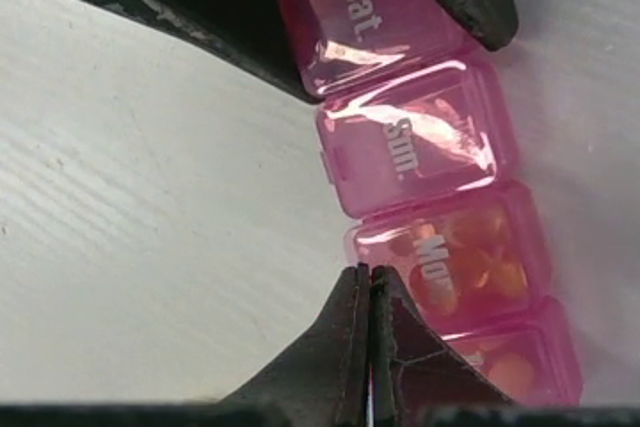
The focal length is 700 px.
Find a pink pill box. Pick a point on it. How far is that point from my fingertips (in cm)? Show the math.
Where the fingertips would meet: at (371, 280), depth: about 14.9 cm
Pink pill box: at (425, 136), depth: about 14.7 cm
Ahead = object depth - fingertip depth = 14.7 - 14.9 = -0.2 cm
Right of the fingertips: about 1.1 cm
Down from the fingertips: about -3.1 cm
Distance = sqrt(ahead^2 + right^2 + down^2) = sqrt((-0.2)^2 + 1.1^2 + (-3.1)^2) = 3.3 cm
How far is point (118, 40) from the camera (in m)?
0.205
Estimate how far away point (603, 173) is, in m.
0.156
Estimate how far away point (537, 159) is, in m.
0.161
